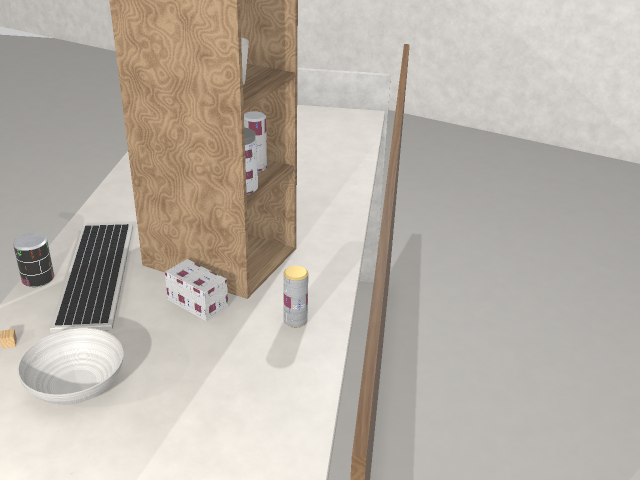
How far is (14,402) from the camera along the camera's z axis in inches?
56.02

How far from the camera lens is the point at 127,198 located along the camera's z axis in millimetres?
2113

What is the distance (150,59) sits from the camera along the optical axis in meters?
1.51

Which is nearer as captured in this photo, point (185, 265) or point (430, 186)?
point (185, 265)

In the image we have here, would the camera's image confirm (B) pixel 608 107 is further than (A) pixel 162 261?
Yes

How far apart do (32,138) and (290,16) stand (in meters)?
3.10

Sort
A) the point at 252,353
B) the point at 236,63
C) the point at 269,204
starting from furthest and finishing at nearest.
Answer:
the point at 269,204 → the point at 252,353 → the point at 236,63

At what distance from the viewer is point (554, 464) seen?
7.564ft

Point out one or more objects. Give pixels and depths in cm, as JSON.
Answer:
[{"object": "bowl", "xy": [71, 365], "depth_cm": 150.5}, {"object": "block", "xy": [8, 338], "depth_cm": 154.5}]

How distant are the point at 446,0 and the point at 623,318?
85.53 inches

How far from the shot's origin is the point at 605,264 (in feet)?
10.73

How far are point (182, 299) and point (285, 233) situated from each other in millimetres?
342

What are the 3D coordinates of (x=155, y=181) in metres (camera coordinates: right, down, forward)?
(-0.369, -0.131, 1.673)

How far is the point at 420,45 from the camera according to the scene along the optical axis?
4442 mm

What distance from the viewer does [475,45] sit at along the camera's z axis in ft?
14.05

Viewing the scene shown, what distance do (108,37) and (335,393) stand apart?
479.0 cm

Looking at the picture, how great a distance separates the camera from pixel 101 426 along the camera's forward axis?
137.6 cm

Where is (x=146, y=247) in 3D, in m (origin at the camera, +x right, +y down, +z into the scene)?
(-0.417, 0.018, 1.791)
